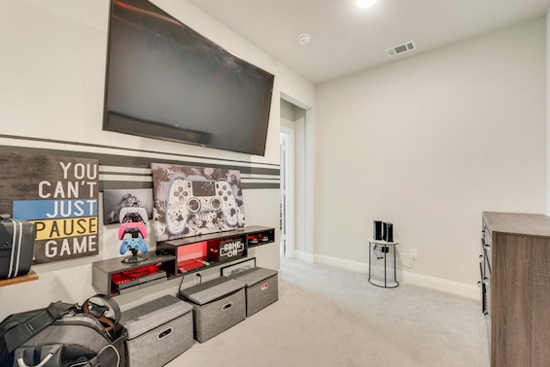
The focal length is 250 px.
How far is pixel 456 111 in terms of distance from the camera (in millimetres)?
2736

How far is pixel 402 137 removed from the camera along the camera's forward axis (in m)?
3.08

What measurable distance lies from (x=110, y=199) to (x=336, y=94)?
124 inches

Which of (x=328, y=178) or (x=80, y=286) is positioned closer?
(x=80, y=286)

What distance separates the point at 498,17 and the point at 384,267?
284 centimetres

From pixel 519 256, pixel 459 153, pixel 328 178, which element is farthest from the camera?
pixel 328 178

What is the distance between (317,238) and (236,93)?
2429mm

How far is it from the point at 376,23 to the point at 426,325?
2839mm

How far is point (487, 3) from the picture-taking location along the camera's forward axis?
217cm

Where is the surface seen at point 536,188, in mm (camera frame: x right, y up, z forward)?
(2517, -54, 2312)

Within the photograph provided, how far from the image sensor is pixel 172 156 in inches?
85.0

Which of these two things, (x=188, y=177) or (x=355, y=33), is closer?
(x=188, y=177)

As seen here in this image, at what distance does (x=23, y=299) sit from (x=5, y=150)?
0.84 meters

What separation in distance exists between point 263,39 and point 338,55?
94 centimetres

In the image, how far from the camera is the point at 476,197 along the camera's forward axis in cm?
260

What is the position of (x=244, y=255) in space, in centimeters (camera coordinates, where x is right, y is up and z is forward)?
(-30, -71, 238)

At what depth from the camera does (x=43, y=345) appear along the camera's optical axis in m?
1.12

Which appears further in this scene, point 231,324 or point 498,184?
point 498,184

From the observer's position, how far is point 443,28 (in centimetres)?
251

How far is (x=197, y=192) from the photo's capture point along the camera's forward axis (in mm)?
2242

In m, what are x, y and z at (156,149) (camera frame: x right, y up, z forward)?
(-0.97, 0.28, 2.06)

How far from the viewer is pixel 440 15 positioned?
2.32 m

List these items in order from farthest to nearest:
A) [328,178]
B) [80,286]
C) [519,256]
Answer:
[328,178] → [80,286] → [519,256]
